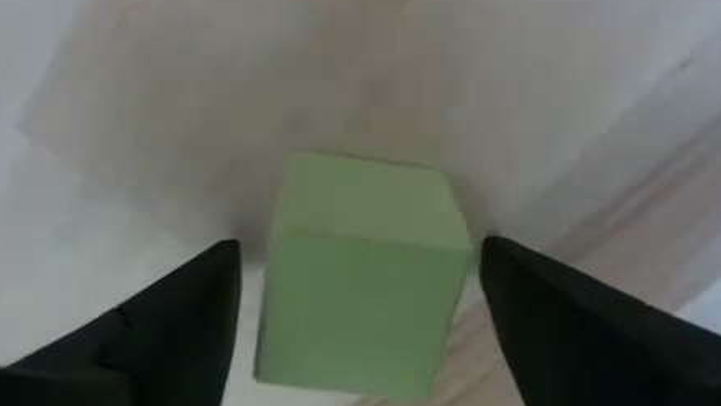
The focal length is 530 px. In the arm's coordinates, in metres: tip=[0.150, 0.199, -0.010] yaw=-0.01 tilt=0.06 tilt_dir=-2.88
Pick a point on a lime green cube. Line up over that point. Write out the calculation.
Lime green cube: at (362, 280)
Spot straight below the gripper: (363, 264)
Error right in the image: about -0.001 m
Error up in the image: about 0.010 m, after correcting for the viewing angle (in raw pixels, the point is below the landing spot)
Image right, in the arm's axes = (cos(yaw), sin(yaw)) = (cos(-0.01), sin(-0.01)) = (1.000, -0.010)
Image up, in the arm's axes = (-sin(yaw), cos(yaw)) = (0.010, 1.000)
Move = error right * image right + error up * image up = -0.001 * (1.000, -0.010) + 0.010 * (0.010, 1.000) = (-0.001, 0.010) m
Goal = tip + move = (0.150, 0.199) + (-0.001, 0.010) = (0.149, 0.209) m
Length of the move = sqrt((-0.001)^2 + 0.010^2) = 0.010 m
Lined up already (within 0.02 m)? 0.010 < 0.02, so yes
